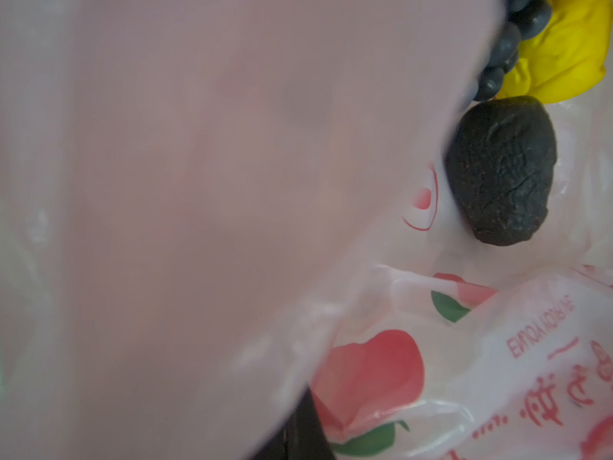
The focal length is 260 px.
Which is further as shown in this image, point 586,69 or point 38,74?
point 586,69

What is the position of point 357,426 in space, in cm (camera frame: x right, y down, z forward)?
(1.7, 6.3, 9.3)

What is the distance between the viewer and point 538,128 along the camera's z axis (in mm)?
159

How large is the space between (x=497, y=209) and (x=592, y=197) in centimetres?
15.1

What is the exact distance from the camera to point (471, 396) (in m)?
0.100

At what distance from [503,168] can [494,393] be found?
11.8 centimetres

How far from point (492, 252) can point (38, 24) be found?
24.9 centimetres

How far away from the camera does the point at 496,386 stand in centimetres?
10.2

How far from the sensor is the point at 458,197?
0.172m

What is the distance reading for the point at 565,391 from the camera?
10.4cm

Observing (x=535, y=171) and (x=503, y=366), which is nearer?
(x=503, y=366)

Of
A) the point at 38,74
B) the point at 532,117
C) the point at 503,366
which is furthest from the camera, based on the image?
the point at 532,117

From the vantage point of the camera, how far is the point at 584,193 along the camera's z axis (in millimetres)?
235

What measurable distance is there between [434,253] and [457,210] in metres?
0.034

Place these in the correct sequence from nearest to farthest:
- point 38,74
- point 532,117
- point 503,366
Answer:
point 38,74
point 503,366
point 532,117

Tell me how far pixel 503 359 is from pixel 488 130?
0.122m

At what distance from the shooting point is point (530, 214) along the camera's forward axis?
16.5 cm

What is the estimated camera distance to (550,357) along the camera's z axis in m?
0.109

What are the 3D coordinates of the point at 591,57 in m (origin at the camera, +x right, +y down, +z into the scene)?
(0.178, -0.102, 0.173)

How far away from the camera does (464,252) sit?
17.1 centimetres

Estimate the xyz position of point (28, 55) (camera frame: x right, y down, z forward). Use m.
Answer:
(-0.089, -0.052, 0.074)

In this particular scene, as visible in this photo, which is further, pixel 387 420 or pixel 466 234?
pixel 466 234

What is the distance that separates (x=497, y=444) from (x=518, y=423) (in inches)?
0.42
